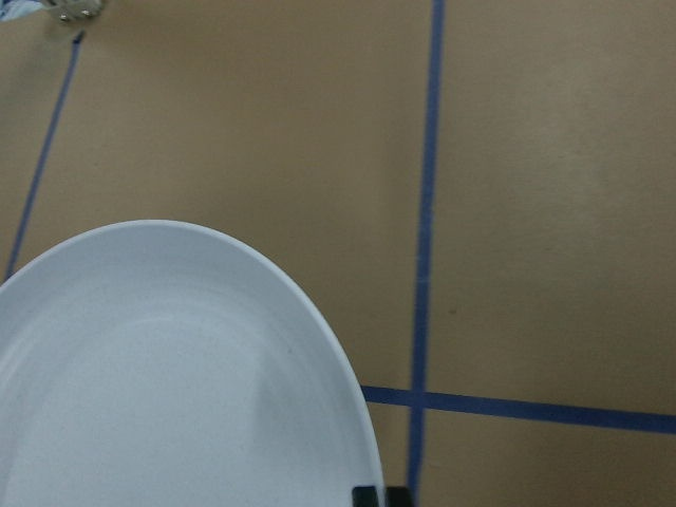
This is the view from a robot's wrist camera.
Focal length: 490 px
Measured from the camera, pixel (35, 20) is 613 mm away.
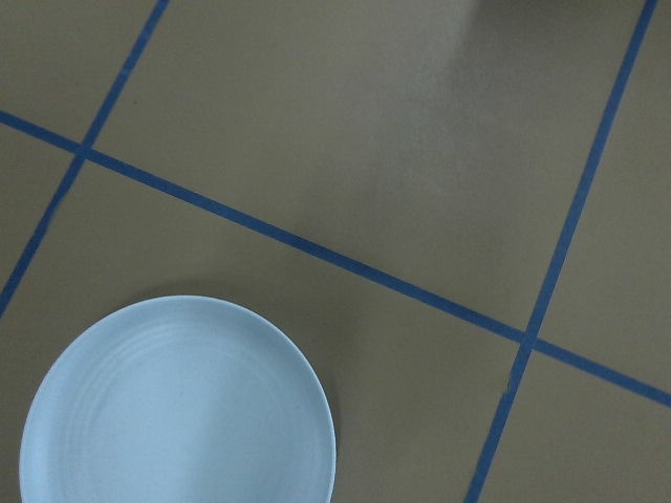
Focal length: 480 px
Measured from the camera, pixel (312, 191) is 407 mm away.
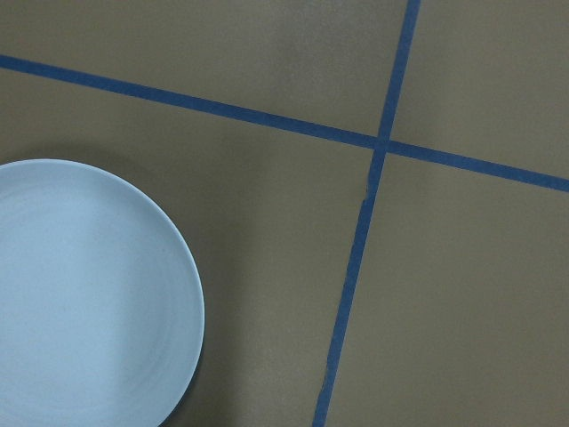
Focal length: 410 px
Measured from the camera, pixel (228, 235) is 328 mm away.
